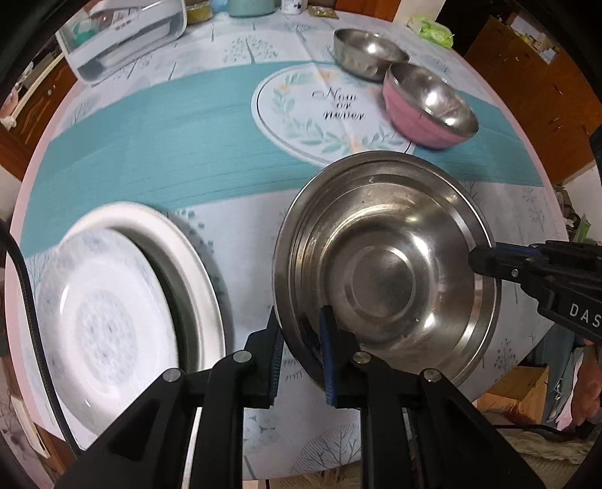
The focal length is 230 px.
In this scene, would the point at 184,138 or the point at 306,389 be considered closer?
the point at 306,389

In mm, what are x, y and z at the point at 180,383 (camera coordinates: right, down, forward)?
(-40, 43, 61)

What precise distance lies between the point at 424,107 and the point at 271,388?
23.9cm

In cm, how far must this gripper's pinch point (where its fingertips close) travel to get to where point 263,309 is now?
4.6

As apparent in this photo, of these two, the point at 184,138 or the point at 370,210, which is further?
the point at 184,138

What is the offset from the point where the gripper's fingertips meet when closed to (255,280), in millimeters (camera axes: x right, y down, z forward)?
(-34, -15, 42)

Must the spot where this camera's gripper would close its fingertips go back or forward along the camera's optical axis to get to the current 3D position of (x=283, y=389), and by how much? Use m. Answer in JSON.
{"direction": "forward", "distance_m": 0.023}

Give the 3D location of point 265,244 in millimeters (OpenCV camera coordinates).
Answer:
(-27, -8, 180)

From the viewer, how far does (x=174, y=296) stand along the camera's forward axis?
15.0 centimetres

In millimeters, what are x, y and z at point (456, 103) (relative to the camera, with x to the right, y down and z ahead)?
(190, -183, 186)

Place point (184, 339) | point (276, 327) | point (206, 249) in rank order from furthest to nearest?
point (206, 249), point (184, 339), point (276, 327)

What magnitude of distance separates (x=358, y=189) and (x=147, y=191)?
0.187 metres

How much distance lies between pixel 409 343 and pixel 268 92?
294 millimetres

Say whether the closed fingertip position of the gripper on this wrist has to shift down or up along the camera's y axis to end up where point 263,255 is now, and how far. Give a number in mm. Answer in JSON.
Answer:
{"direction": "up", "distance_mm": 34}

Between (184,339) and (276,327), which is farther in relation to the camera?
(184,339)

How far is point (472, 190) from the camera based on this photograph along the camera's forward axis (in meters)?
0.225

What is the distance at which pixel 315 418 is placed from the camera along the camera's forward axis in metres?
0.150

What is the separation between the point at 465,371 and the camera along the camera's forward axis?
0.361 ft

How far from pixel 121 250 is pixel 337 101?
0.272 metres

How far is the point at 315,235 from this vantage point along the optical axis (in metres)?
0.133

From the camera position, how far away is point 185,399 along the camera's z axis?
0.061 m

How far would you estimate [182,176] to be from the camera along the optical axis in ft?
0.614

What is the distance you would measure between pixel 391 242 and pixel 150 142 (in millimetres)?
260

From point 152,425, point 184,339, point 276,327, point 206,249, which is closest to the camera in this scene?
point 152,425

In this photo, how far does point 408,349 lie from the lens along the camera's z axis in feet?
0.470

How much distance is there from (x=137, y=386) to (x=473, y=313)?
273 millimetres

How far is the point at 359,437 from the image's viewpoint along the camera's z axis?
0.484 feet
